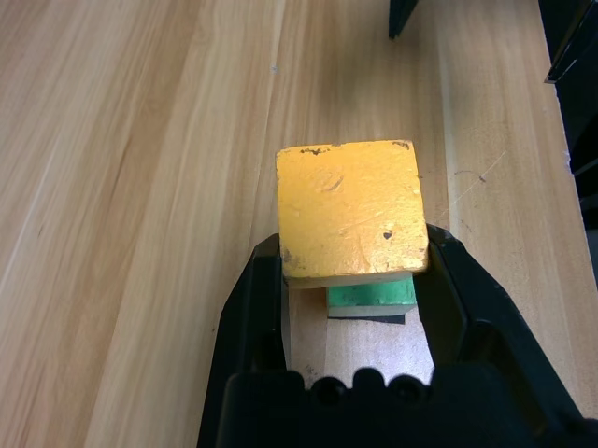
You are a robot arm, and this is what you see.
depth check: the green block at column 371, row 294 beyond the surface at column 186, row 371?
no
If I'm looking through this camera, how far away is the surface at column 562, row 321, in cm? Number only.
23.2
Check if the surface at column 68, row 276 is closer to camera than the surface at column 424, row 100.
yes
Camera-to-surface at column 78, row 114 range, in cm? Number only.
29.5
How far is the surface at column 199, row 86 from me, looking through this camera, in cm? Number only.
30.6
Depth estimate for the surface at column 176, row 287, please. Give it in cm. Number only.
24.9
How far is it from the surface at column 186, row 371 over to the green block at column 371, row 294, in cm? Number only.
13.7
